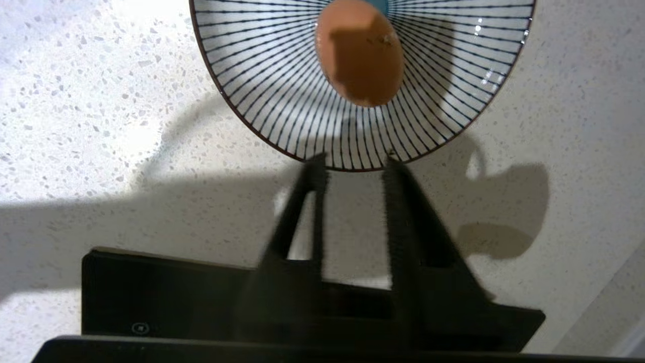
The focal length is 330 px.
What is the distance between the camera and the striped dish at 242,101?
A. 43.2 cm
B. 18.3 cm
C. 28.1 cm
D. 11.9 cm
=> B. 18.3 cm
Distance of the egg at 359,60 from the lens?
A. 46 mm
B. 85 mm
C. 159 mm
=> C. 159 mm
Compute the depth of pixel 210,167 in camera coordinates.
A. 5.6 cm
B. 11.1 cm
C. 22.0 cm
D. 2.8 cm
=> C. 22.0 cm
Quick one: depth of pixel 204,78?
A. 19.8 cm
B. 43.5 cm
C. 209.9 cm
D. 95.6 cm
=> A. 19.8 cm
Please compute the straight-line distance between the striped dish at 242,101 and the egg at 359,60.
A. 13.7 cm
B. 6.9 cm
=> B. 6.9 cm
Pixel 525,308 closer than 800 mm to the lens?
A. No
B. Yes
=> B. Yes
